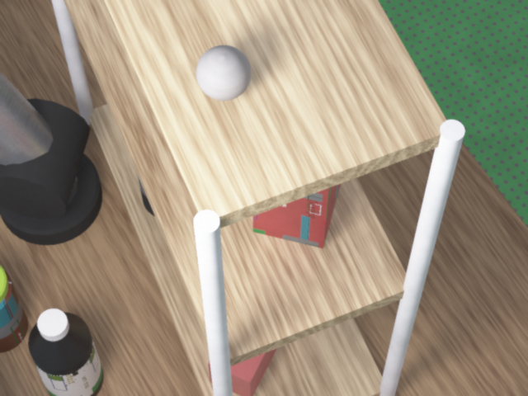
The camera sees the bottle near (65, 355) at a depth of 128 cm.
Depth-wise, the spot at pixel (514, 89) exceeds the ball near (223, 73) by 152 cm.
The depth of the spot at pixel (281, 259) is 115 cm.
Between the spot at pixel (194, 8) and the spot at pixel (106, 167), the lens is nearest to the spot at pixel (194, 8).
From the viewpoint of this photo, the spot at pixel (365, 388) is 138 cm away.
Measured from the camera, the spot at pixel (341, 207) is 118 cm away.
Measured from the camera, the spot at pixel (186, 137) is 89 cm away.
